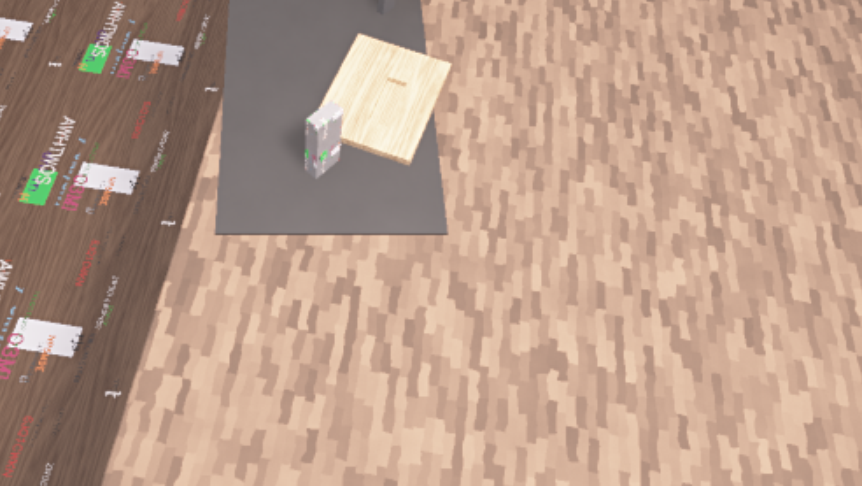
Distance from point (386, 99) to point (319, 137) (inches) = 5.7 inches
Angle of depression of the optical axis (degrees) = 58 degrees
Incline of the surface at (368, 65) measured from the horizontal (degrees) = 0 degrees
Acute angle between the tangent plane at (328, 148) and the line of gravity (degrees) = 0 degrees
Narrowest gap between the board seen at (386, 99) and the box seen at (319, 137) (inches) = 0.7 inches
